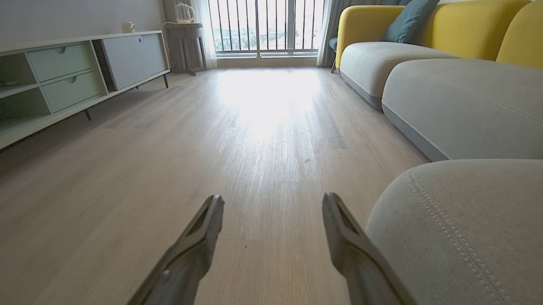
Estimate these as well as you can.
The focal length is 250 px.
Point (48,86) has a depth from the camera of 1.19 metres.
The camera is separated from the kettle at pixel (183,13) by 2.97 metres.
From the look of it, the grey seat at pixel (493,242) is 0.23 metres from the camera.
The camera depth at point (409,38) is 2.02 metres.
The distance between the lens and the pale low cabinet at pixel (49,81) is 1.19 metres.
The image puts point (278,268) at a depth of 0.62 metres.
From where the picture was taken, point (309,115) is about 1.63 metres away.
